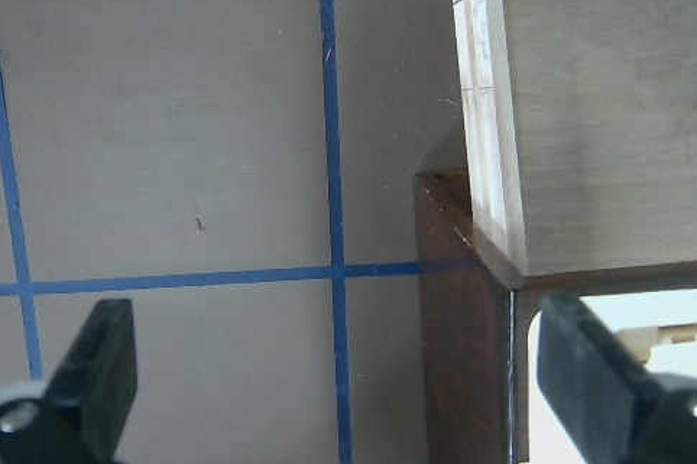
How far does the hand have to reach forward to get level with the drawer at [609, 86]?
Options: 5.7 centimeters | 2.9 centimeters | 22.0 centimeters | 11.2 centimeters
22.0 centimeters
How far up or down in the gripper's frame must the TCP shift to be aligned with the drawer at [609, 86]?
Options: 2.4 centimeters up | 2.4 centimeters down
2.4 centimeters up
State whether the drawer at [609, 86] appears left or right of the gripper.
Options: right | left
right
